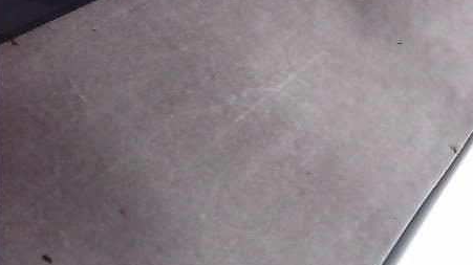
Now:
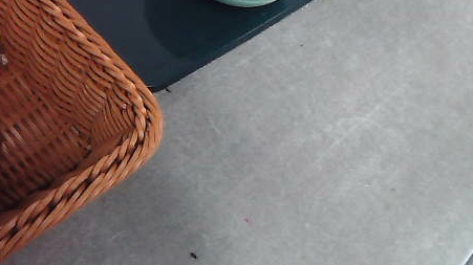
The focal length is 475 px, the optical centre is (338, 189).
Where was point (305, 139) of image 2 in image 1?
[202, 112]
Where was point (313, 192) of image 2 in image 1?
[210, 176]
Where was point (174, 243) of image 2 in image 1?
[19, 243]
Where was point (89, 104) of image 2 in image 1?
out of view
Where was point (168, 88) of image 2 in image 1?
[14, 40]
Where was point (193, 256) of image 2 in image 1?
[46, 259]
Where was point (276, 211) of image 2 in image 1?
[162, 199]
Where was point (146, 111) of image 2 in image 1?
out of view
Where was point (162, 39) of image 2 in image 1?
out of view
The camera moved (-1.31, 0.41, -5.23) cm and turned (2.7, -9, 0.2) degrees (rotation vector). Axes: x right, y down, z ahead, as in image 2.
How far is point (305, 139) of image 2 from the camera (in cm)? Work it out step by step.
In image 1: (202, 112)
Lens distortion: small
Corrected for the turn = (202, 112) rotated by (-2.7, 9, -0.2) degrees = (280, 137)
Parallax in x = 280 - 305 = -25 px
Pixels from centre = 280 - 338 = -58 px
Depth = (focal length * move right - pixels from centre * move ahead) / parallax = (475 * (-1.31) - (-58) * (-5.23)) / (-25) = (-622.25 - 303.34) / (-25) = -925.59 / (-25) = 37.0 cm
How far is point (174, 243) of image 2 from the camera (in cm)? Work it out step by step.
In image 1: (19, 243)
Lens distortion: small
Corrected for the turn = (19, 243) rotated by (-2.7, 9, -0.2) degrees = (116, 261)
Parallax in x = 116 - 174 = -58 px
Pixels from centre = 116 - 338 = -222 px
Depth = (focal length * move right - pixels from centre * move ahead) / parallax = (475 * (-1.31) - (-222) * (-5.23)) / (-58) = (-622.25 - 1161.06) / (-58) = -1783.31 / (-58) = 30.7 cm
